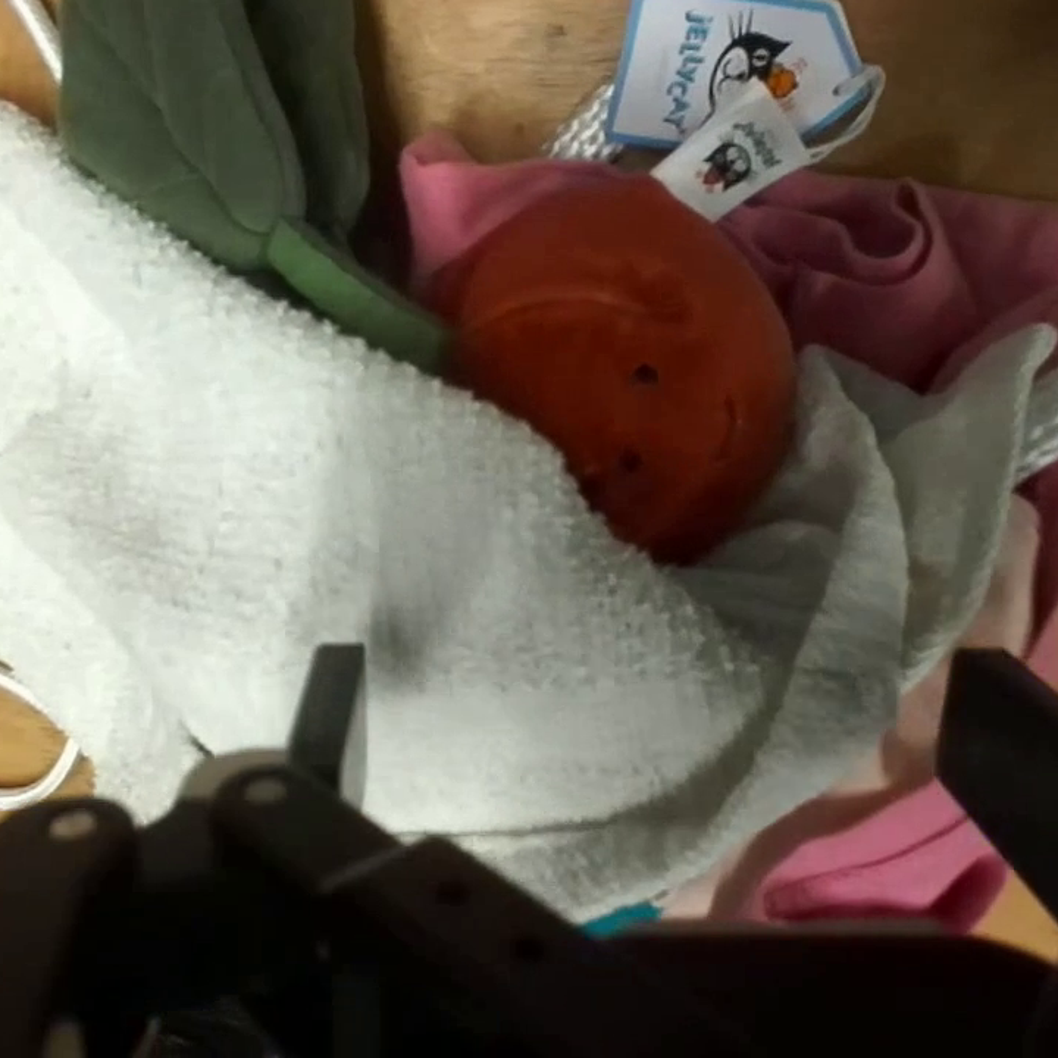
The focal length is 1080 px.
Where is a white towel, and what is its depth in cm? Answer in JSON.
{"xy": [132, 468], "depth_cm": 22.2}
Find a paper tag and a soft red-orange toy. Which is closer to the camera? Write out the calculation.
Paper tag: pixel (707, 46), depth ~ 21.5 cm
Soft red-orange toy: pixel (609, 310), depth ~ 18.0 cm
Comparison: 18.0 < 21.5
Closer: soft red-orange toy
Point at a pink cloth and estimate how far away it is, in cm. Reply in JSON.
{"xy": [910, 269], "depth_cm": 20.9}
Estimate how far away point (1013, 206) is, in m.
0.229
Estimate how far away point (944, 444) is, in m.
0.184
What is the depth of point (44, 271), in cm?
26.1
